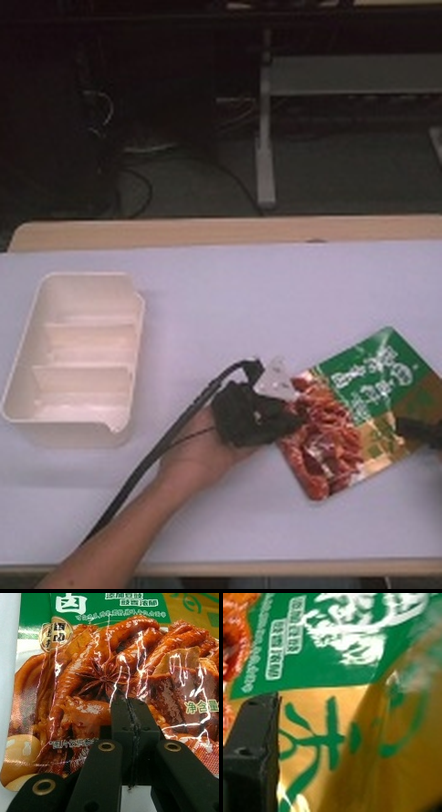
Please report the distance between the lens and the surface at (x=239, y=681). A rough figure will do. Estimated at 15 cm.
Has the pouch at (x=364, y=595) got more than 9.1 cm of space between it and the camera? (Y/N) Y
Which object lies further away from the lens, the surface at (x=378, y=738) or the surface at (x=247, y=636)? The surface at (x=247, y=636) is further away.
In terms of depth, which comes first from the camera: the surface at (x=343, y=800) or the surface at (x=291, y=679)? The surface at (x=343, y=800) is closer to the camera.
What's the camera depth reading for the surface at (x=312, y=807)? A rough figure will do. Depth: 12 cm.
